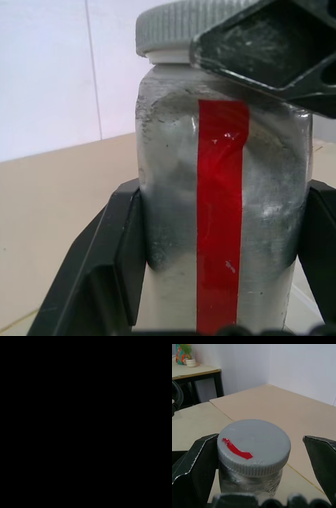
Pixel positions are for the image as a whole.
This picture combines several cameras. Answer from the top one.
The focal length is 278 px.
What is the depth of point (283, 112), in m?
0.064
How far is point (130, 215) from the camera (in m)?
0.071
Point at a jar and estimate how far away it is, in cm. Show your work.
Location: (220, 209)
Edge pixels: (139, 166), (309, 166)
Span in pixels = 309 - 139 = 170 px
Real span ≈ 4.6 cm
Distance from the camera = focal length × real span / span in pixels = 278 × 4.6 / 170 = 7.5 cm
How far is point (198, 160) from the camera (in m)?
0.067
